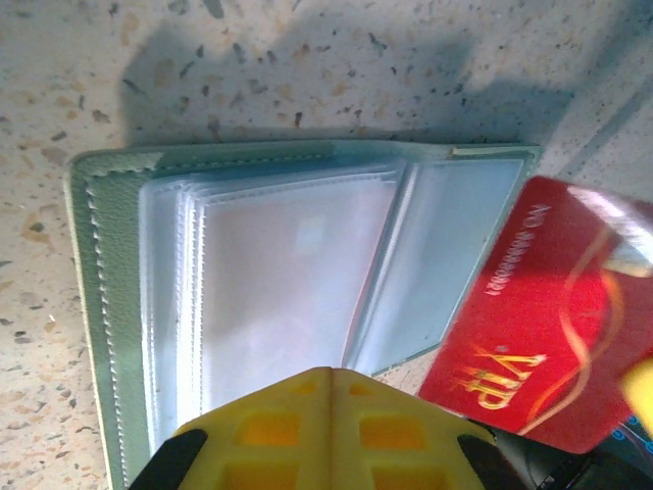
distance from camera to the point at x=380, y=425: 7.1 cm.
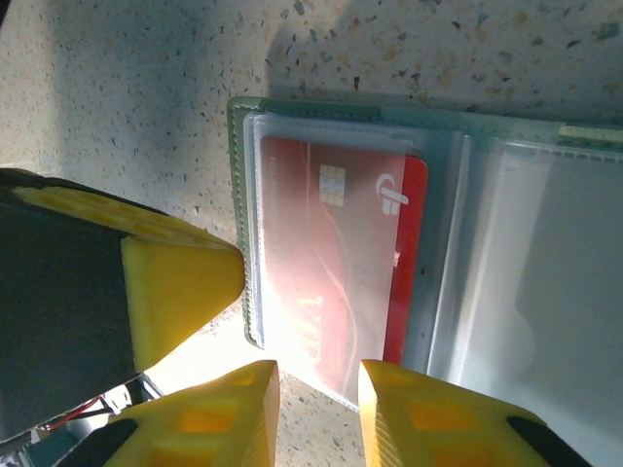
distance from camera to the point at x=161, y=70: 16.6 cm.
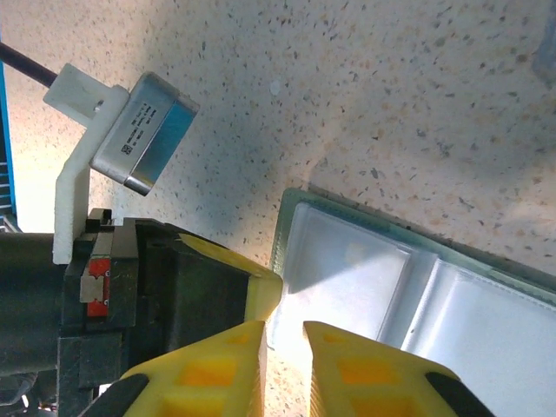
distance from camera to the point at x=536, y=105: 11.7 cm.
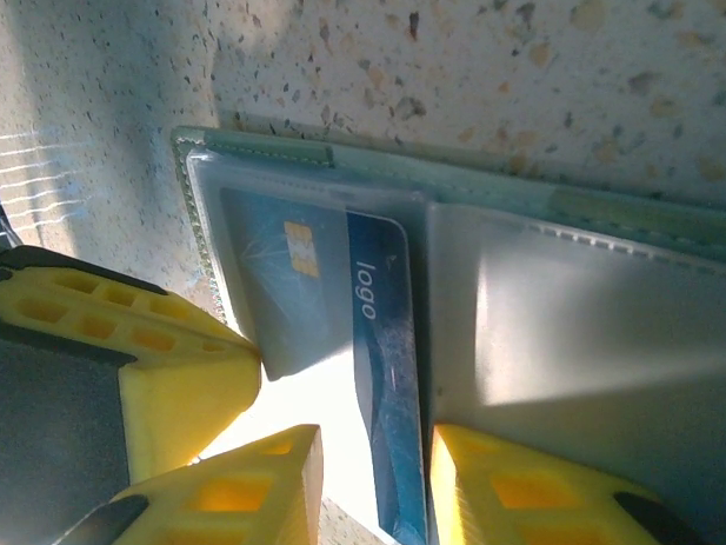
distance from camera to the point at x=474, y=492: 6.3 cm.
